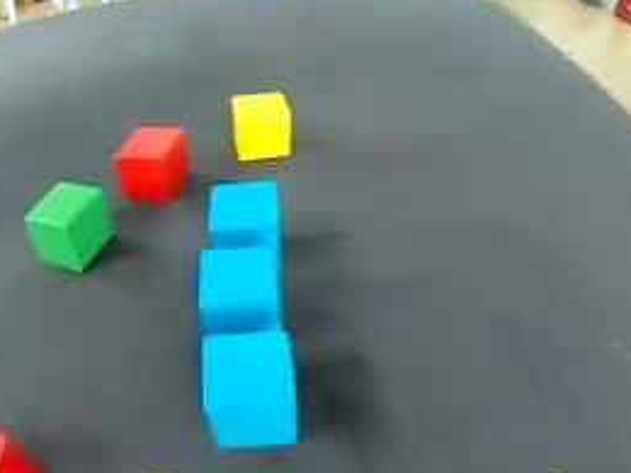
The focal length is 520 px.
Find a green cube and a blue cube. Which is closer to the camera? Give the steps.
Green cube: pixel (69, 224), depth ~ 20.1 cm
Blue cube: pixel (248, 369), depth ~ 16.2 cm
Compare the depths: 16.2 < 20.1
Answer: blue cube
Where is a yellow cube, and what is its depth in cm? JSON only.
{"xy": [263, 122], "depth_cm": 27.3}
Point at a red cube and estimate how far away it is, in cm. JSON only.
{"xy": [156, 158], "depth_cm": 23.7}
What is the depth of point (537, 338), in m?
0.222
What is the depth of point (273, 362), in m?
0.164
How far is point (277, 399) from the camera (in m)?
0.164
